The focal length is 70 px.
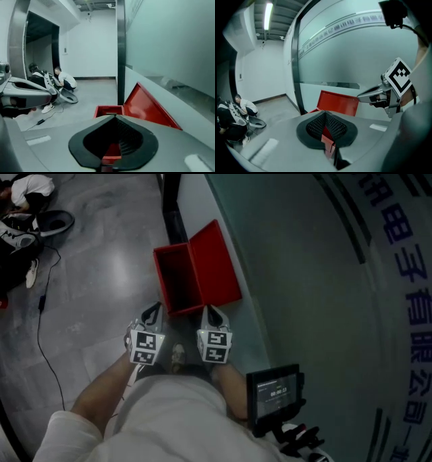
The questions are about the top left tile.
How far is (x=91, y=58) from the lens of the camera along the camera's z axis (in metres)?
3.27

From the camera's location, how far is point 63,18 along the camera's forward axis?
2288mm

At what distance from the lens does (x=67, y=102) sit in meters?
1.63

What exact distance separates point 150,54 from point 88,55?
3.37 meters

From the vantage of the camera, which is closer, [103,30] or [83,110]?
[83,110]

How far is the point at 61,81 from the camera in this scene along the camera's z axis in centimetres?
187.2

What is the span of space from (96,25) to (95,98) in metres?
3.22

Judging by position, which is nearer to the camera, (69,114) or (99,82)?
(69,114)

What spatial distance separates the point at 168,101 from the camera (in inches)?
7.76

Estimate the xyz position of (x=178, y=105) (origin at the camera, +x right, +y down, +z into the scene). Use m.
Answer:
(0.201, 0.062, 0.153)

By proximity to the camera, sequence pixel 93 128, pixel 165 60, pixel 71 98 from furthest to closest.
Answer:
pixel 71 98 > pixel 165 60 > pixel 93 128

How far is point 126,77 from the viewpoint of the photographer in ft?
3.33

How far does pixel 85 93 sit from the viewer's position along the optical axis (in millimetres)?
2168

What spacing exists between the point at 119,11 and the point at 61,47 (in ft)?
11.57

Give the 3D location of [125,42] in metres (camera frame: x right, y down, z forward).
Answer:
(0.257, -0.631, 0.931)

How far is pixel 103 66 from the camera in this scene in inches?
134.14

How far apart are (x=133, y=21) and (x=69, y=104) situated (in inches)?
71.43

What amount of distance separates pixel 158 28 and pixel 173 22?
0.10 meters

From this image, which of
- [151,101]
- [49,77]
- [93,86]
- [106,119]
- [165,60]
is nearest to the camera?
[106,119]

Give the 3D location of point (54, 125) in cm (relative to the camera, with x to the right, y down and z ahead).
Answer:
(-82.1, 62.3, 95.4)

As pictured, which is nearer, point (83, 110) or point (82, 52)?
point (83, 110)

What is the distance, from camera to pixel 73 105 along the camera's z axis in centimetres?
152.4

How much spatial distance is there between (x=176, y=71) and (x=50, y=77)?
1718 millimetres
